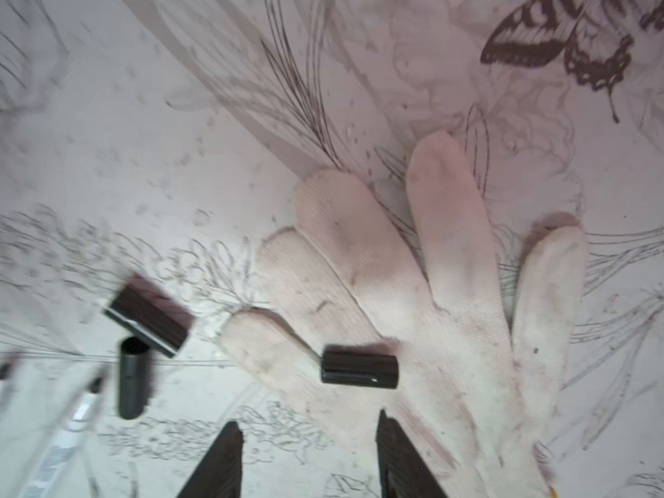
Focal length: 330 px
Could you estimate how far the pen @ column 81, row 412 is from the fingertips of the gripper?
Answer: I estimate 11.7 cm.
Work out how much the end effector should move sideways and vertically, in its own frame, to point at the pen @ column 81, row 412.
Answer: To line the gripper up with the pen @ column 81, row 412 in its own frame, it should move 10.2 cm to the left and 4.0 cm down.
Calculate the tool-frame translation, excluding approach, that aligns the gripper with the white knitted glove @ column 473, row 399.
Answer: Move 8.4 cm to the right and 4.9 cm down.
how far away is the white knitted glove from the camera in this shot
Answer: 16.6 cm, roughly.
